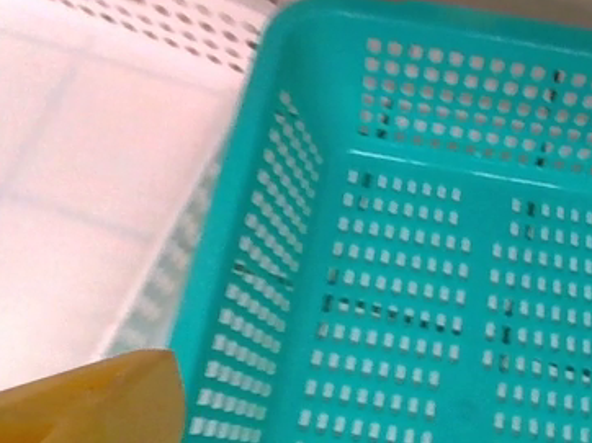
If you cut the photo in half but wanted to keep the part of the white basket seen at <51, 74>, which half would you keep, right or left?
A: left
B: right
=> A: left
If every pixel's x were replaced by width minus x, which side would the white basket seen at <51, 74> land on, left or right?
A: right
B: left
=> A: right
